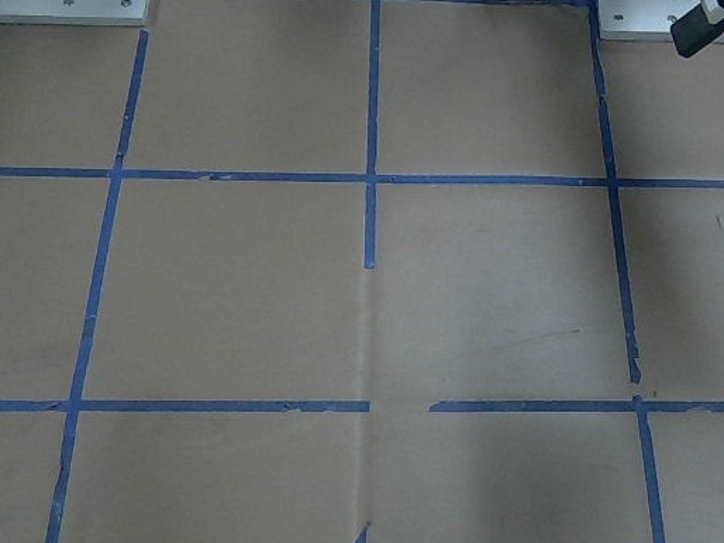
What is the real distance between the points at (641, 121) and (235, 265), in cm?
44.2
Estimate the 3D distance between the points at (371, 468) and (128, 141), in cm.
41.8
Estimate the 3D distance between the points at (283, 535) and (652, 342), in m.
0.37
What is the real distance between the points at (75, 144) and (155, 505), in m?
0.38
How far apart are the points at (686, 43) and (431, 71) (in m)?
0.53
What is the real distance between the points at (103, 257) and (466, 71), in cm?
41.5
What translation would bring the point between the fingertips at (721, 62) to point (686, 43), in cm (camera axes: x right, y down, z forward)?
-3.1, -0.3, -4.0
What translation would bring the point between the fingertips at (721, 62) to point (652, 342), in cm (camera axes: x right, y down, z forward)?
2.5, 19.2, 31.3
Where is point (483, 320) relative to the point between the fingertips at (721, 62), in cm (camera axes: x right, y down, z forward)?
-13.0, 17.3, 31.5
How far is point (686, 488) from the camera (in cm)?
83.0
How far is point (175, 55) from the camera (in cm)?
103.4
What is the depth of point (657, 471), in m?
0.83
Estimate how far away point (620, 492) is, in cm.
82.4
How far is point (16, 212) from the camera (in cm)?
93.4
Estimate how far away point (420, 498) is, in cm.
81.1
